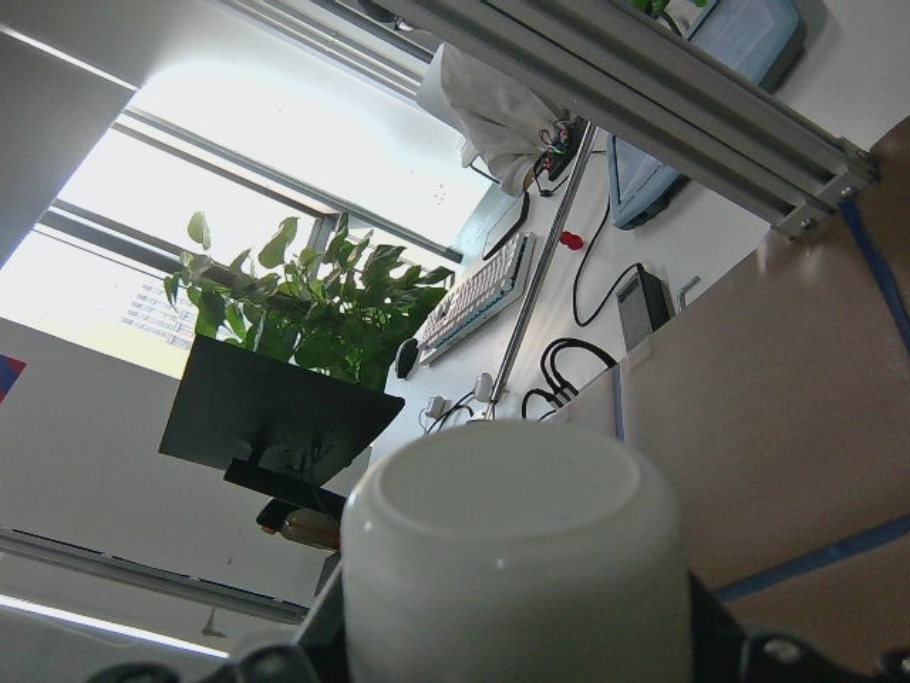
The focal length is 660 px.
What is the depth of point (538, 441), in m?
0.137
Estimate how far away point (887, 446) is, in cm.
35.3
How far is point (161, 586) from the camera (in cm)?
117.3
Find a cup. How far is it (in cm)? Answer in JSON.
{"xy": [514, 548], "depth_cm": 11.0}
